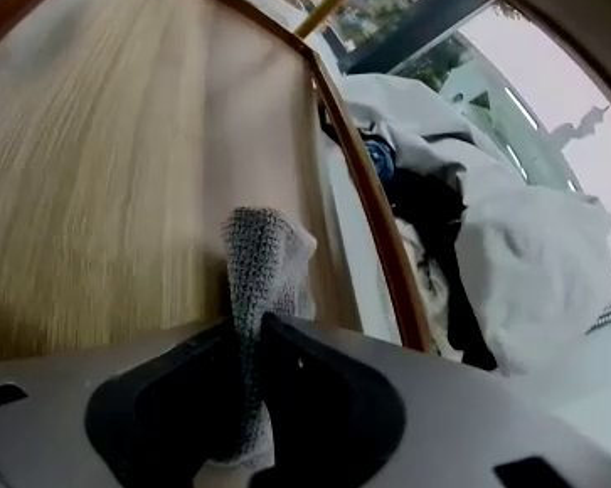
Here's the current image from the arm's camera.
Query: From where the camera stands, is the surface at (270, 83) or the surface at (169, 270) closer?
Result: The surface at (169, 270)
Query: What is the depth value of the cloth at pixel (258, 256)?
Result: 10.2 cm
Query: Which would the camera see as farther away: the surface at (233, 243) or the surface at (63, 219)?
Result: The surface at (233, 243)
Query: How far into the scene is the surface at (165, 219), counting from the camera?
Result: 9.8 cm
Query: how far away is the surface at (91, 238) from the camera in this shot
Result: 7.1 cm
